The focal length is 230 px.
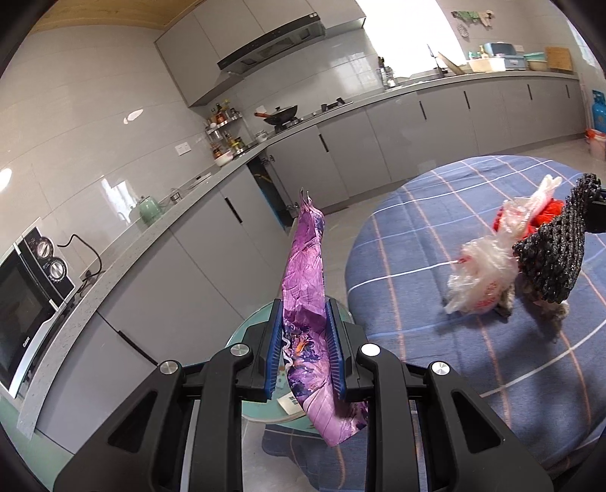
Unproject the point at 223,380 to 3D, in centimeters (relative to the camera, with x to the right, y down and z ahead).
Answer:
(-2.4, 4.0, 5.9)

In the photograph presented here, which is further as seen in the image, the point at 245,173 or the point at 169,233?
the point at 245,173

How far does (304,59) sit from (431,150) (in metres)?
1.44

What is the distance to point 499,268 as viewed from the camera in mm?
156

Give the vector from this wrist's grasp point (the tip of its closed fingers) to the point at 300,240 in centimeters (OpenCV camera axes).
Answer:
(-0.2, -4.1, 2.8)

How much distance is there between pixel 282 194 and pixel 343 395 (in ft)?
6.45

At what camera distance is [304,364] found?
0.320ft

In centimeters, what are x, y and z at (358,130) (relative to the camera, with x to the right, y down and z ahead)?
(41.1, -88.7, 156.5)

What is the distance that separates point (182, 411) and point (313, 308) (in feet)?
0.27

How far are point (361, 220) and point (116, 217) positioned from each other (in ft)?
5.39

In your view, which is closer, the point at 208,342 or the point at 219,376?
the point at 219,376

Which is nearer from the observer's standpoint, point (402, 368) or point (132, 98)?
point (402, 368)

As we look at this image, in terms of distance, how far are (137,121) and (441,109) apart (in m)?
2.28

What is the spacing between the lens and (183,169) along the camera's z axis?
160.8 cm

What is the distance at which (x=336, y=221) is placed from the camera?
6.066ft

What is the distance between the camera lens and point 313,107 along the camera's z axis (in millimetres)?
1961

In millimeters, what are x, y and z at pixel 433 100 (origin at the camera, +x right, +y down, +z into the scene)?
(989, -1128, 1300)

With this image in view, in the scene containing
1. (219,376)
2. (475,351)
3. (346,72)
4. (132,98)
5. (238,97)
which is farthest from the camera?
(238,97)

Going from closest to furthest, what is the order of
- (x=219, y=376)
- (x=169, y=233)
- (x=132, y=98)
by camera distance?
(x=219, y=376)
(x=169, y=233)
(x=132, y=98)

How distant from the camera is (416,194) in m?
0.44

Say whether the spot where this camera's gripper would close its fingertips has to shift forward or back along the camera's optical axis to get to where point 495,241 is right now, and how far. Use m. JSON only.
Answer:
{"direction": "forward", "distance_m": 0.031}

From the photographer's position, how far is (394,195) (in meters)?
0.48

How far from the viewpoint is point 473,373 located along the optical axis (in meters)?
0.15

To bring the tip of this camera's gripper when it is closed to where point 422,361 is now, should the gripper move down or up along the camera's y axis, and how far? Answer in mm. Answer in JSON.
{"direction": "down", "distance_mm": 74}

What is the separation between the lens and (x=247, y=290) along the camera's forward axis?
1.07 metres

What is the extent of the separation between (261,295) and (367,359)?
1138 millimetres

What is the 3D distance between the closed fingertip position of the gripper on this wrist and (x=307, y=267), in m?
0.03
